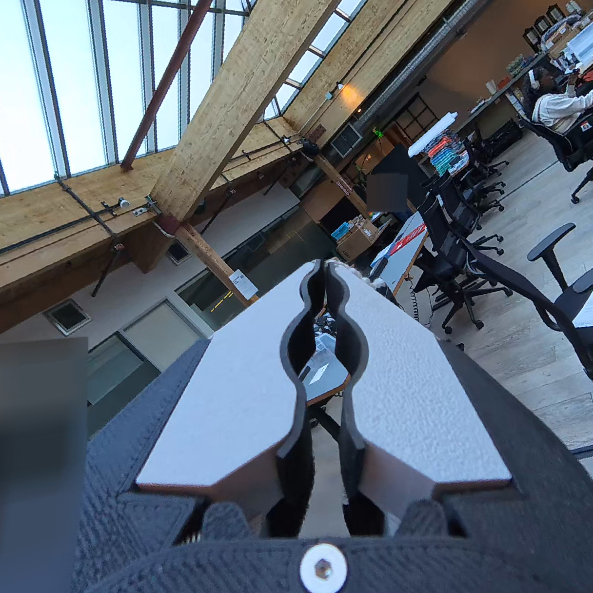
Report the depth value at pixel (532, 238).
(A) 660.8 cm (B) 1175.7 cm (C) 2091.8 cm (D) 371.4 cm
D
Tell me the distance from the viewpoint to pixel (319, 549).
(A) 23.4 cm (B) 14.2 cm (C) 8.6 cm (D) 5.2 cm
D
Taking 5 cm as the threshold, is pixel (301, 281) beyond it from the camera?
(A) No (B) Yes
B
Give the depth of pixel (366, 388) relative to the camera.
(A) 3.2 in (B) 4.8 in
A
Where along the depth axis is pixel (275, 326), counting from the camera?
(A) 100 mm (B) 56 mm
A
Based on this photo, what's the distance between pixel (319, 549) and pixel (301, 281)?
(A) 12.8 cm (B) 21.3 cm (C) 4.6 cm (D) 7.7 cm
D
